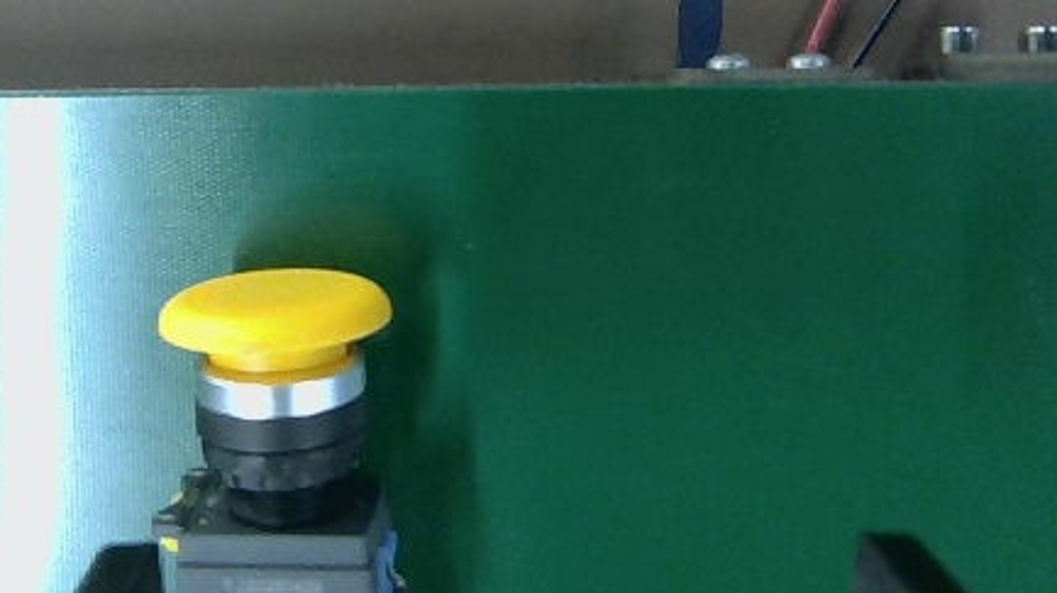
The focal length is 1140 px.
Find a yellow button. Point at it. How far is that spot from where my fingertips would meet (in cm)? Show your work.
Where the fingertips would meet: pixel (501, 564), depth ~ 16.0 cm
Yellow button: pixel (262, 320), depth ~ 18.9 cm
Forward = object depth - fingertip depth = 18.9 - 16.0 = 2.9 cm
Right of the fingertips ~ -3.8 cm
Down from the fingertips ~ -3.0 cm
Total distance = sqrt(forward**2 + right**2 + down**2) = sqrt(2.9**2 + (-3.8)**2 + (-3.0)**2) = 5.6 cm
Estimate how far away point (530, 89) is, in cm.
20.6
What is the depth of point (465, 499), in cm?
21.3
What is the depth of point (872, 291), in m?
0.205
